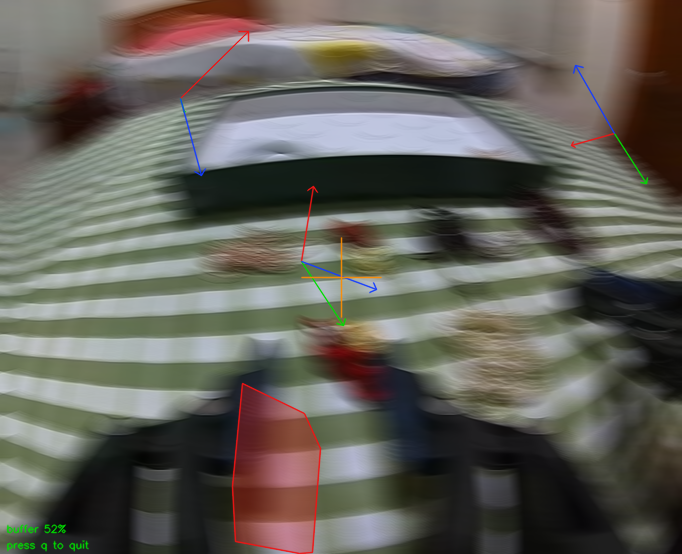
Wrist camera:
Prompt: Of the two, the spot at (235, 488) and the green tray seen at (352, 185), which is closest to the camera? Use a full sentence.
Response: Depth-wise, of the spot at (235, 488) and the green tray seen at (352, 185), the nearer is the spot at (235, 488).

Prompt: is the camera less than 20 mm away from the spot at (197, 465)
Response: No

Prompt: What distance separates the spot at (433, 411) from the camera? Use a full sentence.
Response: The depth of the spot at (433, 411) is 76 mm.

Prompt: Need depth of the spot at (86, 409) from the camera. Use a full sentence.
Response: The scene depth at the spot at (86, 409) is 100 mm.

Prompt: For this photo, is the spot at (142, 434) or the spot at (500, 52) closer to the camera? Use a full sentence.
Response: Of the spot at (500, 52) and the spot at (142, 434), the one nearer the lens is the spot at (142, 434).

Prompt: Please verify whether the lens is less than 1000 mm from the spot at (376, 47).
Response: Yes

